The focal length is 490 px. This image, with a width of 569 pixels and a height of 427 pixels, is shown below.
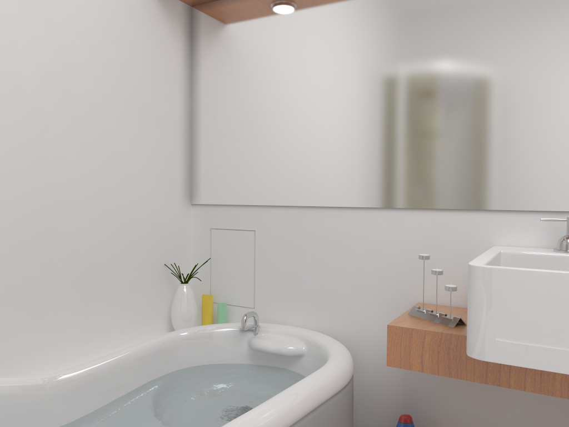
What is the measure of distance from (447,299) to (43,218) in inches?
54.3

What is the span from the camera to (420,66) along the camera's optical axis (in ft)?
5.64

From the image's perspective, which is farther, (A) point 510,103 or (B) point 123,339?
(B) point 123,339

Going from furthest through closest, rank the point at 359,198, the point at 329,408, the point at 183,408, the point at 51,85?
the point at 359,198
the point at 51,85
the point at 183,408
the point at 329,408

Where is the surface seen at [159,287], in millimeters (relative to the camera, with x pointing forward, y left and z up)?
(2075, 528, -312)

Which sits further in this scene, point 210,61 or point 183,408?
point 210,61

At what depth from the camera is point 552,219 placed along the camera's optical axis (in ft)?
4.79

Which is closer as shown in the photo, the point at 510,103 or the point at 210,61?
the point at 510,103

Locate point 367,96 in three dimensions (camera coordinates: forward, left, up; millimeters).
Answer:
(1818, -304, 431)

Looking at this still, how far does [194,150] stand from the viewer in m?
2.22

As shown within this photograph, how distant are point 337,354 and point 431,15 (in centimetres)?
119

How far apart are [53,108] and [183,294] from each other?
881 mm

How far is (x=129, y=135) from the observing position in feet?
6.28

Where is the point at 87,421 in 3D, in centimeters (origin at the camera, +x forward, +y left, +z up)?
(141, 56, -59)

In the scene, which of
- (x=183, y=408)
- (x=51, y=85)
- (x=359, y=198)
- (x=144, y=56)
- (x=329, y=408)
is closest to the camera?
(x=329, y=408)

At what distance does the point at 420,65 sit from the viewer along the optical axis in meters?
1.72

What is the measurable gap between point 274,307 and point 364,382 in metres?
0.46

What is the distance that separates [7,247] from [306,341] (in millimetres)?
1046

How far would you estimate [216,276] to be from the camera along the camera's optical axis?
2.19 metres

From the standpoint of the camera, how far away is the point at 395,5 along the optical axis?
5.76ft

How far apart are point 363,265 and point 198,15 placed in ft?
4.31

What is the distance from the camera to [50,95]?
5.31 ft

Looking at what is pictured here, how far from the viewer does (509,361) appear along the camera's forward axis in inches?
43.5
